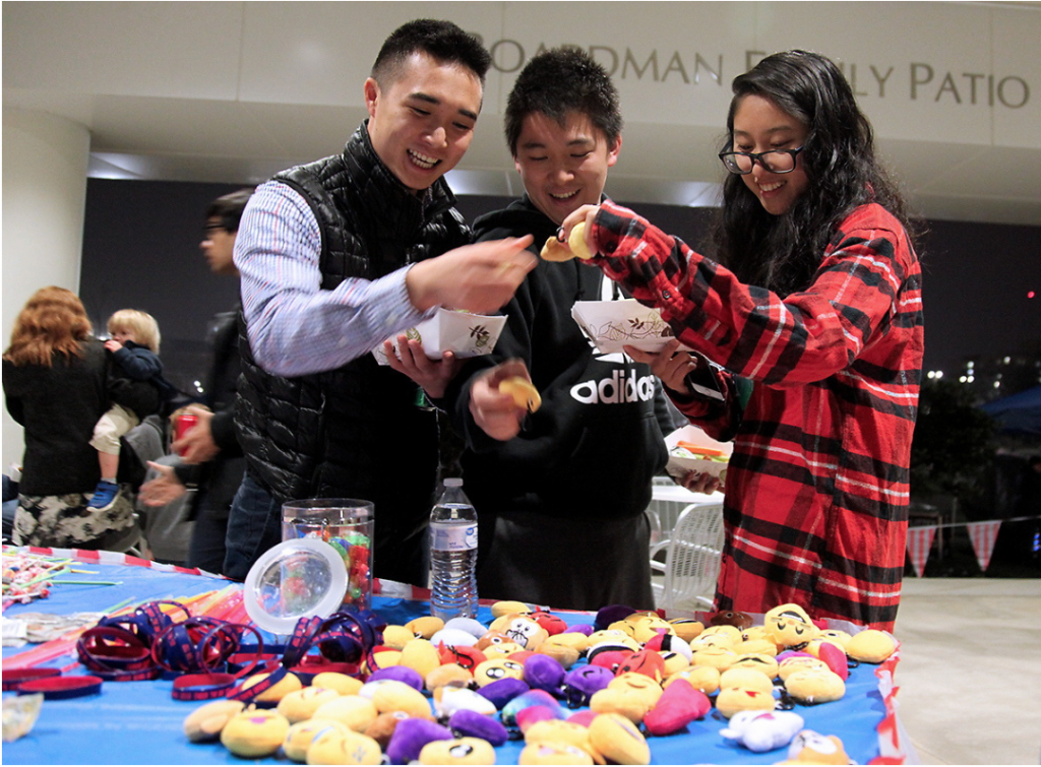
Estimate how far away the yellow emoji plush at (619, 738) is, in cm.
74.4
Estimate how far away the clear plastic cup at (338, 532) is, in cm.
122.2
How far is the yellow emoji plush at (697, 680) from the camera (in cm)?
92.1
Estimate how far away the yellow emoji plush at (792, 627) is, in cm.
105.3
